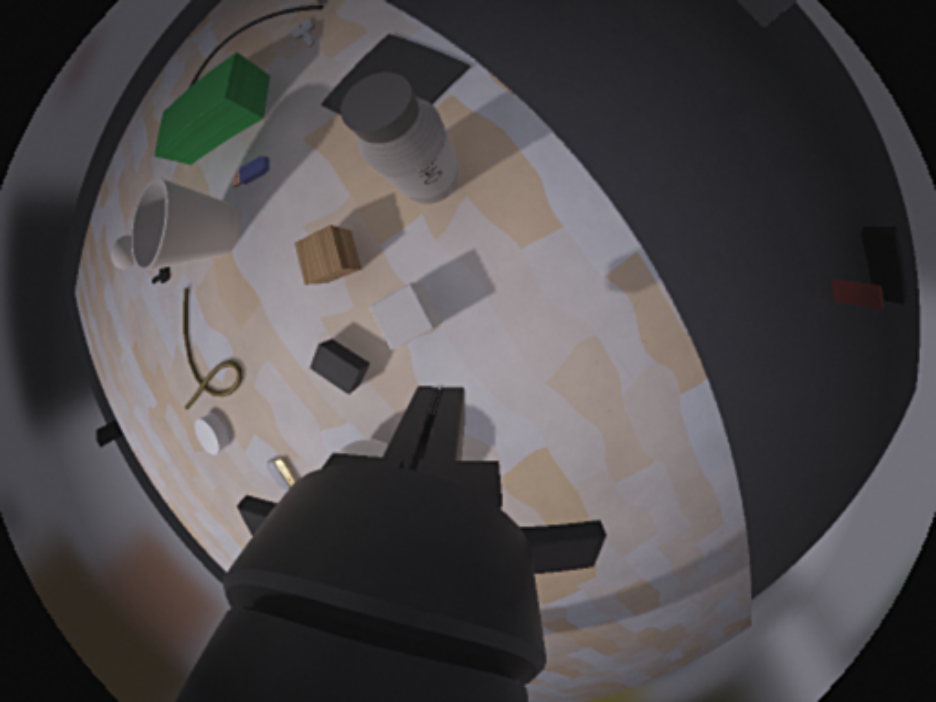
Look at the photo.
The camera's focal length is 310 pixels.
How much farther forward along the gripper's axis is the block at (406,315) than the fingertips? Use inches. Approx. 2.1 in.
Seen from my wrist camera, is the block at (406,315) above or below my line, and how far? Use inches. The block at (406,315) is 1.2 in up.
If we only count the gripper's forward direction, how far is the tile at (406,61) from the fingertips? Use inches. 3.4 in.
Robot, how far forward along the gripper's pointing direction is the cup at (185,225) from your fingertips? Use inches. 1.1 in or so.
